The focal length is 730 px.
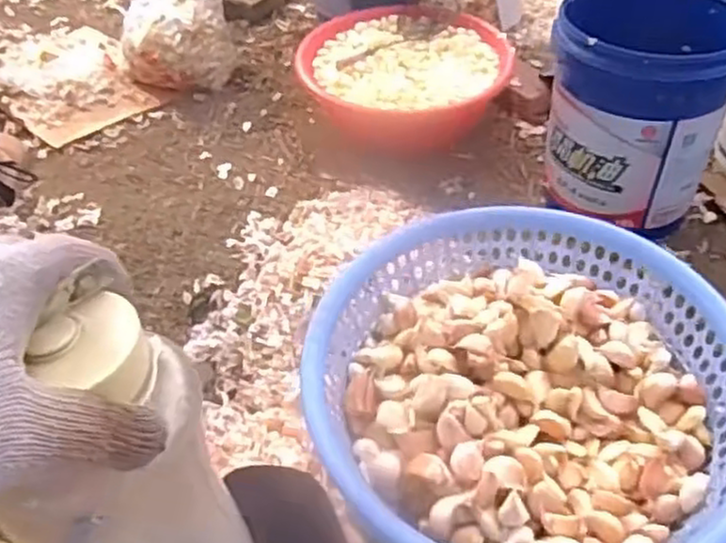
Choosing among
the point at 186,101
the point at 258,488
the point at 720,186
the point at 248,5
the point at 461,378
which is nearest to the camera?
the point at 258,488

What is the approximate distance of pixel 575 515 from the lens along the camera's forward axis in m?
0.547

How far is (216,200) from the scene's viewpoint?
1.424 meters

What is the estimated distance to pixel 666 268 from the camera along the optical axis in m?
0.640

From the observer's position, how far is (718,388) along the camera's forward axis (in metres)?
0.591

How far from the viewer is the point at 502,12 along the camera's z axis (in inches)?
72.45

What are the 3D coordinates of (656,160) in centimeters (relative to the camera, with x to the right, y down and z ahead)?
(47.8, -18.2, 118.0)

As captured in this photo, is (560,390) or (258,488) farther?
(560,390)

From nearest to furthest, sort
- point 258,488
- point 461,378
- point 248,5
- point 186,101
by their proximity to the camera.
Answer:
point 258,488, point 461,378, point 186,101, point 248,5

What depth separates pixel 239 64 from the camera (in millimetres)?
1771

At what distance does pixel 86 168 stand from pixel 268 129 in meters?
0.386

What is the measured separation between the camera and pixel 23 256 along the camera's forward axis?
0.265m

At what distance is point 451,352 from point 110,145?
1176 mm

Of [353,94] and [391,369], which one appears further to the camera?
[353,94]

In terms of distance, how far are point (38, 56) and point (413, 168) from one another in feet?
3.129

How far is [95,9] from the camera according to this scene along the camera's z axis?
200.1 cm

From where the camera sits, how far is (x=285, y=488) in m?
0.524

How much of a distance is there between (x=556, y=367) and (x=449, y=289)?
0.368ft

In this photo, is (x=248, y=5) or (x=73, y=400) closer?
(x=73, y=400)

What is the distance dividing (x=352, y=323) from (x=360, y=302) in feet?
0.068

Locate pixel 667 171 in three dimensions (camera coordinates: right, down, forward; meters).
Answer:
(0.502, -0.166, 1.196)

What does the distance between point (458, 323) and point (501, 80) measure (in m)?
1.004

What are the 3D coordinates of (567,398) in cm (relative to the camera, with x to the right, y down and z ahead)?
(16.4, 10.1, 58.8)
